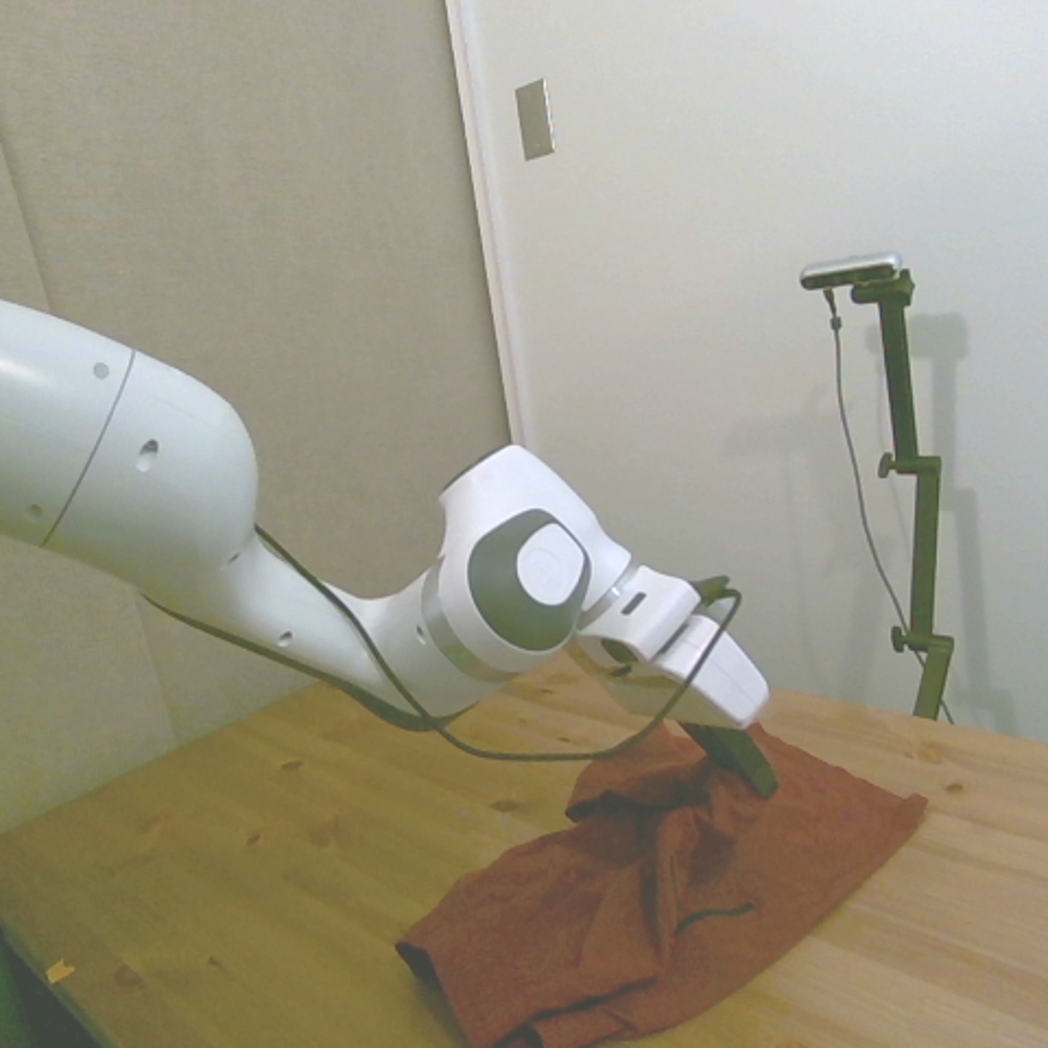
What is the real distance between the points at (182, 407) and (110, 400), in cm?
3.4
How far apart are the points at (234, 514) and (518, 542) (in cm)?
17.2
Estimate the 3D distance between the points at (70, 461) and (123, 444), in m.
0.023
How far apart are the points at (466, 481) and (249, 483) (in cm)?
17.3
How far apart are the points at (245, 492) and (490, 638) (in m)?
0.167
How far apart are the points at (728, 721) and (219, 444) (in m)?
0.369
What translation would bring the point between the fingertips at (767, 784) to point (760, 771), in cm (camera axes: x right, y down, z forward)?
-0.8, -1.4, -1.3
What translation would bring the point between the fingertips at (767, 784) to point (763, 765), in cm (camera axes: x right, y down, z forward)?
-0.6, -1.9, -1.2
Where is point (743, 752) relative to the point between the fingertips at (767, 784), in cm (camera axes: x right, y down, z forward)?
-2.3, -3.2, -2.1
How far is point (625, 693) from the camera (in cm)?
71.5
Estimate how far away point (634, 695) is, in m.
0.702
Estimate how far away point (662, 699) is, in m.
0.657
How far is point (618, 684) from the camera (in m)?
0.711
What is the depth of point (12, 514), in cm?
38.9
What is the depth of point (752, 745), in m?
0.670
